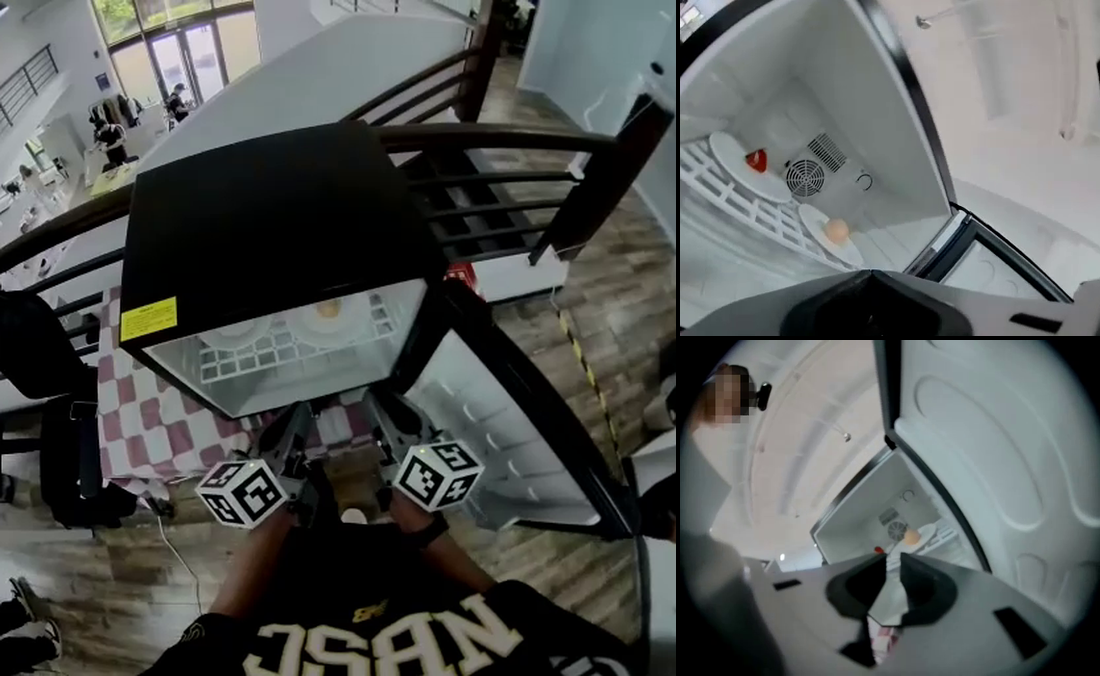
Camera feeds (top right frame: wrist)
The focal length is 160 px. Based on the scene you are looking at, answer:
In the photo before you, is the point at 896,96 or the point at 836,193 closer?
the point at 896,96

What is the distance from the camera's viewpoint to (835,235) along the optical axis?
23.8 centimetres

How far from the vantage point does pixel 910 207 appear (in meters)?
0.34

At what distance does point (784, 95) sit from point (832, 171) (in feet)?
0.59

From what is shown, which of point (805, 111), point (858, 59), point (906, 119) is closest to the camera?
point (858, 59)

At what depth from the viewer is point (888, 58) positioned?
131 millimetres

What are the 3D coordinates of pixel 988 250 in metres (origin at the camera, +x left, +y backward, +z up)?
(-0.175, -0.230, -0.135)

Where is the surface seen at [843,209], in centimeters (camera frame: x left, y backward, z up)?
(11.8, -37.7, -10.5)

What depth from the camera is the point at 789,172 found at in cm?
27.2

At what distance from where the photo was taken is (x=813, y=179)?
30.3 cm

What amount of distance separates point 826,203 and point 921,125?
281mm

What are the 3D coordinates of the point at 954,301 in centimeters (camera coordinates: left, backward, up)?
(-3.3, -5.6, -6.1)

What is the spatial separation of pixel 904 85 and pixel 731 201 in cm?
20.4

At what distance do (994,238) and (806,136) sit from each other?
0.39 m

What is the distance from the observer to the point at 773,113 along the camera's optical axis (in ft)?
0.78

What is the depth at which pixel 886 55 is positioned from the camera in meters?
0.13

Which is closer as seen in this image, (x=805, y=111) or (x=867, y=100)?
(x=867, y=100)

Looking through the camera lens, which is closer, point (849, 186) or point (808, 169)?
point (808, 169)

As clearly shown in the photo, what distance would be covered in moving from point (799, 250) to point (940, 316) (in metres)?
0.15

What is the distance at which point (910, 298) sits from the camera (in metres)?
0.06

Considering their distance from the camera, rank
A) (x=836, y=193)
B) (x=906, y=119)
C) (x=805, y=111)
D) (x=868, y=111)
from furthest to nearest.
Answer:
1. (x=836, y=193)
2. (x=805, y=111)
3. (x=868, y=111)
4. (x=906, y=119)

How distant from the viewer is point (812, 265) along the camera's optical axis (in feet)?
1.13

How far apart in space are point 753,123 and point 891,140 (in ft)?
0.79
